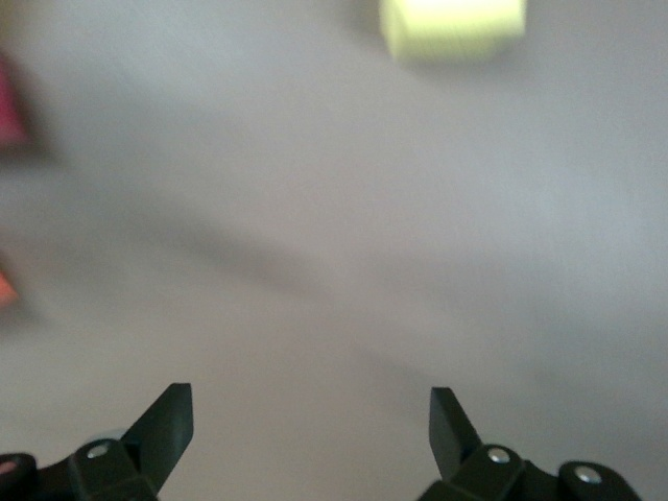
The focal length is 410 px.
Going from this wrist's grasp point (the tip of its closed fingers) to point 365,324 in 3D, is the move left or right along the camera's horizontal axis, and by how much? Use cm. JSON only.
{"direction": "right", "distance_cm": 3.1}

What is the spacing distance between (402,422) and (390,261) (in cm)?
13.2

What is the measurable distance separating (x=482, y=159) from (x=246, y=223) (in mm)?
166

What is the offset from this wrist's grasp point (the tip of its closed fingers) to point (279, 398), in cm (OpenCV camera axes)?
(-3.5, 4.9, 15.0)

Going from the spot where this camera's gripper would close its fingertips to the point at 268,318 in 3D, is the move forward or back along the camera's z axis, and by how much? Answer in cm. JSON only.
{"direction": "forward", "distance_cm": 13.4}

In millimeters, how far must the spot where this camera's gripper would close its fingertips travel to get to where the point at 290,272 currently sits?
137

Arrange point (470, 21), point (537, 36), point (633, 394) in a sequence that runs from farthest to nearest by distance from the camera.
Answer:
point (633, 394) > point (537, 36) > point (470, 21)

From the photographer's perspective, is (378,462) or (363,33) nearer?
(363,33)

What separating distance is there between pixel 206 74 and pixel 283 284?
148 millimetres

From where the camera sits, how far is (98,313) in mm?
298

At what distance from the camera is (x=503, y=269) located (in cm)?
28.8

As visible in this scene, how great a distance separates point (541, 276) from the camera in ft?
0.947

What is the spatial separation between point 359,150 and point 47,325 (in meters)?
0.264

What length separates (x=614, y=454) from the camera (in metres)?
0.325

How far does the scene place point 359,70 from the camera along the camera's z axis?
0.257 meters

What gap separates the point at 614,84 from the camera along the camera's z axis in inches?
10.14

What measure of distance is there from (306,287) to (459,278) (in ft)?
0.361

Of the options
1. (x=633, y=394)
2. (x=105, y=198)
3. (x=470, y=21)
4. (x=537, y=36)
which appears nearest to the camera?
(x=470, y=21)

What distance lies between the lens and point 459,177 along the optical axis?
0.273m

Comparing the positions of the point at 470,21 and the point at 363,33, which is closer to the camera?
the point at 470,21

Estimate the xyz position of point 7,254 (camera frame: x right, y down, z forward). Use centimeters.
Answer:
(-23.6, -0.1, 28.8)

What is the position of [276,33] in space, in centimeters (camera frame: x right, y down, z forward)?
(-3.8, -13.9, 25.2)

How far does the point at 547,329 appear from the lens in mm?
299

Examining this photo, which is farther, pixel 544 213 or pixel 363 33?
pixel 544 213

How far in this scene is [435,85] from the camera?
0.259 metres

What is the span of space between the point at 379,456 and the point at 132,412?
20.1 centimetres

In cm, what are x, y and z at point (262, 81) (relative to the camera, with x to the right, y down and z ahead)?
(-4.8, -11.1, 25.9)
